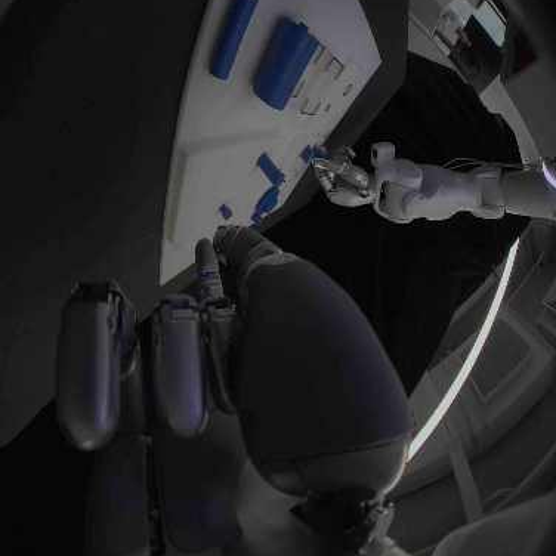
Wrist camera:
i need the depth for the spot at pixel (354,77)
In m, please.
It's about 0.251 m away.
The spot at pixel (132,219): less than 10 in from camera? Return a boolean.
True
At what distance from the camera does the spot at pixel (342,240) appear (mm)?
About 916 mm from the camera.
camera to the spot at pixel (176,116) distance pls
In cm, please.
The camera is 11.3 cm from the spot at pixel (176,116).
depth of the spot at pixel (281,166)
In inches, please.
It's about 12.9 in away.
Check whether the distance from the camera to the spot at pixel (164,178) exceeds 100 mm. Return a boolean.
True
